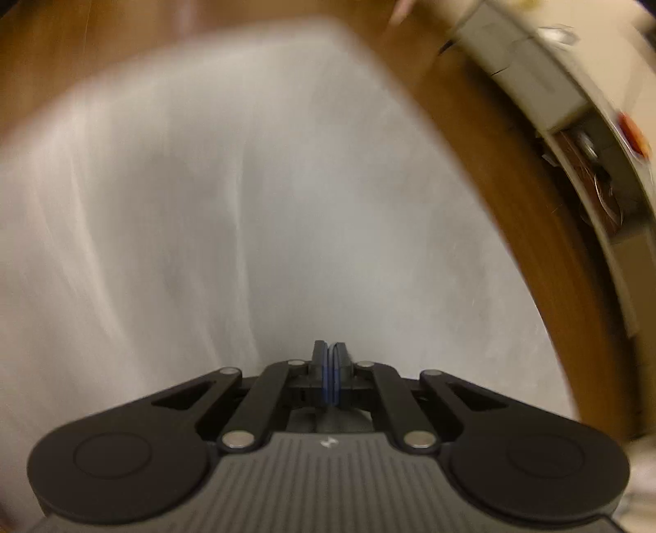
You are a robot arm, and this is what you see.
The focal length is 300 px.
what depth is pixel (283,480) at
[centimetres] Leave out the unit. 4.5
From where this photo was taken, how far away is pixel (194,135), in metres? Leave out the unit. 0.191
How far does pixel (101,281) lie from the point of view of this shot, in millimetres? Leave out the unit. 156
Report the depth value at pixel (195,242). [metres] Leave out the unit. 0.176
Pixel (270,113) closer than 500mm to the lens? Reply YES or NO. YES
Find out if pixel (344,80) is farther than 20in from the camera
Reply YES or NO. NO
